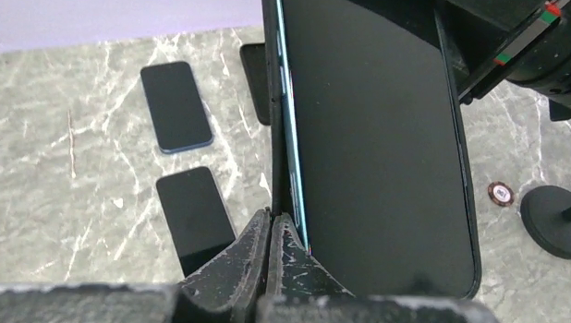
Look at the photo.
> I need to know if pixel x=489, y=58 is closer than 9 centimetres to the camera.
no
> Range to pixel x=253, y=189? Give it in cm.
51.3
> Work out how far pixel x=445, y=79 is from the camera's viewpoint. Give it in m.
0.165
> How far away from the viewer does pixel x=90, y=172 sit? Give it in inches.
19.2
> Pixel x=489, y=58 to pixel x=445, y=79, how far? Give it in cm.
3.2
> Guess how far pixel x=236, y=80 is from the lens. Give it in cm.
60.1
